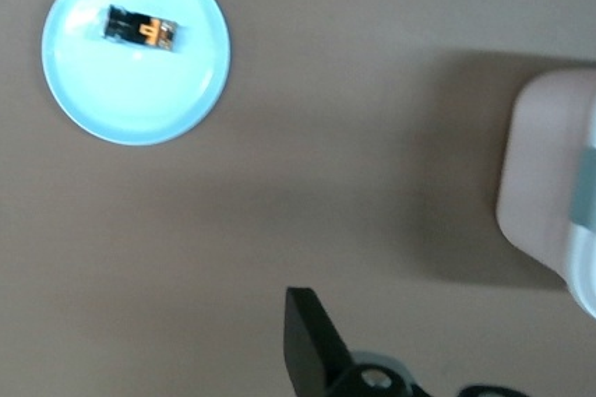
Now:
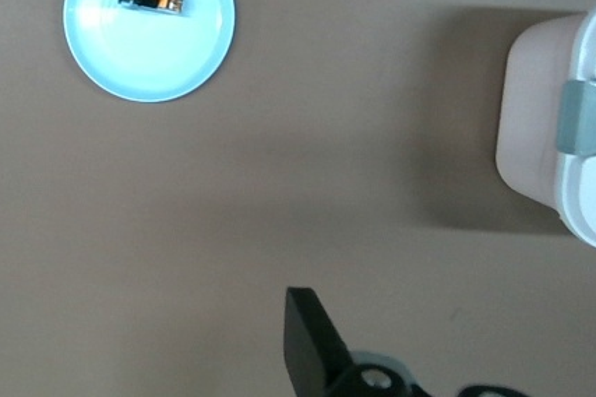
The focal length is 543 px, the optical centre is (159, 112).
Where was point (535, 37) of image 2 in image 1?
[546, 87]
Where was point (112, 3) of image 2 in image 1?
[96, 36]
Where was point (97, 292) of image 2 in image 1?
[72, 342]
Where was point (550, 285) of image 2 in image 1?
[545, 340]
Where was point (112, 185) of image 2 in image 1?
[91, 229]
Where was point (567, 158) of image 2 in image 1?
[580, 231]
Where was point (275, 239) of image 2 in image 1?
[263, 289]
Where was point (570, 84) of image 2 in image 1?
[586, 152]
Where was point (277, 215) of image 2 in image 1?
[266, 265]
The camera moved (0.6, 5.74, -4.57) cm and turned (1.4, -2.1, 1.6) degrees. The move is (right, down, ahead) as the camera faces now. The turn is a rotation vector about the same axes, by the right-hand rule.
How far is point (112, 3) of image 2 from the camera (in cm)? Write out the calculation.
Same point in image 1: (96, 36)
Lens distortion: small
Without the rotation = (96, 36) rotated by (-1.4, 2.1, -1.6) degrees = (114, 51)
Parallax in y = 51 - 3 = 48 px
Pixels from centre = 51 - 112 = -61 px
Depth = (focal length * move down - pixels from centre * move ahead) / parallax = (543 * 5.74 - (-61) * (-4.57)) / 48 = (3116.82 - 278.77) / 48 = 2838.05 / 48 = 59.1 cm
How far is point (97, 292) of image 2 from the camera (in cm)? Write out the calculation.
Same point in image 1: (72, 342)
Lens distortion: small
Without the rotation = (72, 342) rotated by (-1.4, 2.1, -1.6) degrees = (98, 359)
Parallax in y = 359 - 292 = 67 px
Pixels from centre = 359 - 112 = 247 px
Depth = (focal length * move down - pixels from centre * move ahead) / parallax = (543 * 5.74 - 247 * (-4.57)) / 67 = (3116.82 - (-1128.79)) / 67 = 4245.61 / 67 = 63.4 cm
